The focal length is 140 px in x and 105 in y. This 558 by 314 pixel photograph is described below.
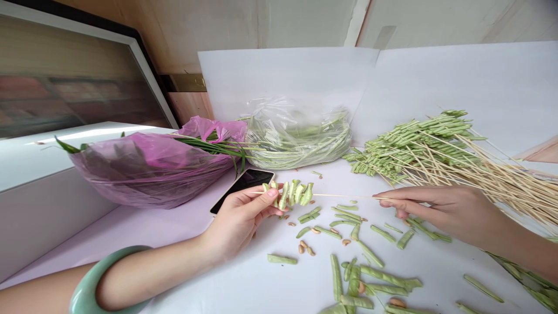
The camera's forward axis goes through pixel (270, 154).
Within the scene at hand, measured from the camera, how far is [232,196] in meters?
0.186

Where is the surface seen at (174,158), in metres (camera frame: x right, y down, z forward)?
(-0.130, 0.007, 0.184)

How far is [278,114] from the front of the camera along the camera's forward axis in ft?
1.114

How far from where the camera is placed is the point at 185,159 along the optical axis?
19.4cm

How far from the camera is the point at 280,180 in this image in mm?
337

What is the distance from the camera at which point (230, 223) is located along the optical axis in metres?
0.149

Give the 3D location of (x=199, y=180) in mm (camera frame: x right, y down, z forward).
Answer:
(-135, 65, 256)

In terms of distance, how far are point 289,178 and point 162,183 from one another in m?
0.250

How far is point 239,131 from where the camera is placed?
13.30 inches

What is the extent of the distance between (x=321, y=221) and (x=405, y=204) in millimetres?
122

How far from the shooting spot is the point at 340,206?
0.834 ft

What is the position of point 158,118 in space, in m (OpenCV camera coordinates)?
(-0.450, -0.196, 0.541)

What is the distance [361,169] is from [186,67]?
27.85 inches

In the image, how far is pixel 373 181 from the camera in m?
0.322

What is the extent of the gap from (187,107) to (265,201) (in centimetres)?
61.5

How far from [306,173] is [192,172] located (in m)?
0.261

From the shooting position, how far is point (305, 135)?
43.2 centimetres
